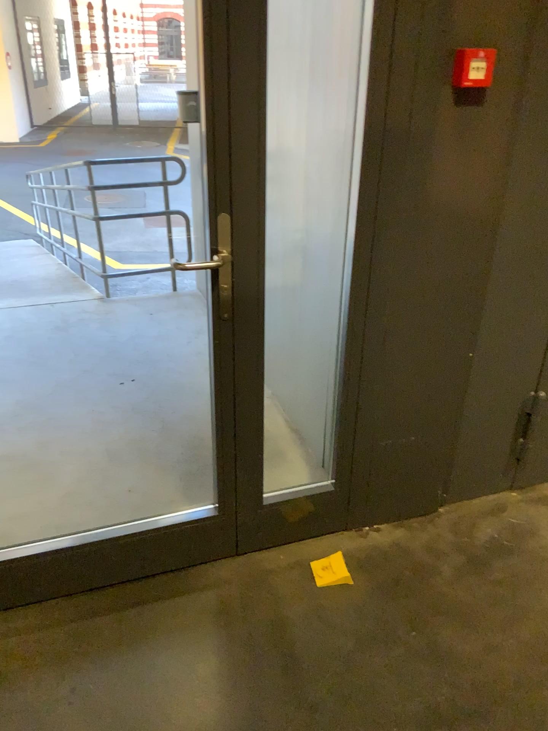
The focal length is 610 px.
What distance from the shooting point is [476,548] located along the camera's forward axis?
6.90ft

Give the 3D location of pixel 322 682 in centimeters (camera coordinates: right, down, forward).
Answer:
(14, 88, 165)

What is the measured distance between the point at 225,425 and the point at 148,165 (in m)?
2.36

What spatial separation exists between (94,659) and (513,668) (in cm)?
117

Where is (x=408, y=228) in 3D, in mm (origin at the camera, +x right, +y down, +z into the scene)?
(381, -363, 1707)

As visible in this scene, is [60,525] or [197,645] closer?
[197,645]

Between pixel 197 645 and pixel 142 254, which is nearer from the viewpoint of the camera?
pixel 197 645

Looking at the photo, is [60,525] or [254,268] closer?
[254,268]

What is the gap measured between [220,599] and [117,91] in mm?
2798

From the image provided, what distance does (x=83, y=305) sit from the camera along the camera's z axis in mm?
3861

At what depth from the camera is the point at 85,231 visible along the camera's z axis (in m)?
3.51

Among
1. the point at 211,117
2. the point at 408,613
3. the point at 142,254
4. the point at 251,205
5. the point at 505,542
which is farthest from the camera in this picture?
the point at 142,254

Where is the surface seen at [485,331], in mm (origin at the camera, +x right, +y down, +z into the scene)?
(702, -87, 2006)

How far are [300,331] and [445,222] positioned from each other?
828 mm

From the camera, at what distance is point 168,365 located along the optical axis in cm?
326

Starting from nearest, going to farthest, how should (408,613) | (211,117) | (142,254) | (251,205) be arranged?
(211,117)
(251,205)
(408,613)
(142,254)

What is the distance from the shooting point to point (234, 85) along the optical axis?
1.38m

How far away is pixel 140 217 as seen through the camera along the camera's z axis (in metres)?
3.76

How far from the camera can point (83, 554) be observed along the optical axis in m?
1.84

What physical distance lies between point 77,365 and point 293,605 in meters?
1.89

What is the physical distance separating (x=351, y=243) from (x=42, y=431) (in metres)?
1.72

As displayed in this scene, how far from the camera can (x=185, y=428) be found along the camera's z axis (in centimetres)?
272

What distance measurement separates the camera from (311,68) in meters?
2.00
